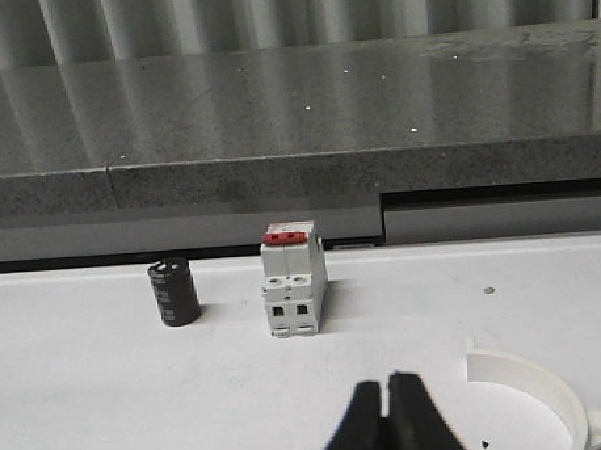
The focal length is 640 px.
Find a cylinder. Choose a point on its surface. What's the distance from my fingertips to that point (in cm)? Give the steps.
Where the fingertips would meet: at (398, 428), depth ≈ 11.7 cm
Cylinder: at (171, 280), depth ≈ 48.7 cm
Forward = object depth - fingertip depth = 48.7 - 11.7 = 37.0 cm
Right of the fingertips ≈ -16.1 cm
Down from the fingertips ≈ -1.0 cm
Straight-line distance = sqrt(forward^2 + right^2 + down^2) = sqrt(37.0^2 + (-16.1)^2 + (-1.0)^2) = 40.4 cm
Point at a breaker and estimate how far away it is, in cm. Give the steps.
Location: (290, 247)
Edges: (293, 222), (296, 333)
Span in the image = sqrt((296 - 293)^2 + (333 - 222)^2) = 111 px
True span ≈ 8.3 cm
Depth = focal length * true span / span in the image = 640 * 8.3 / 111 = 47.9 cm
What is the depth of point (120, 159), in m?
0.570
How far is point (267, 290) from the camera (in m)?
0.459
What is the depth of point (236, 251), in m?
0.606
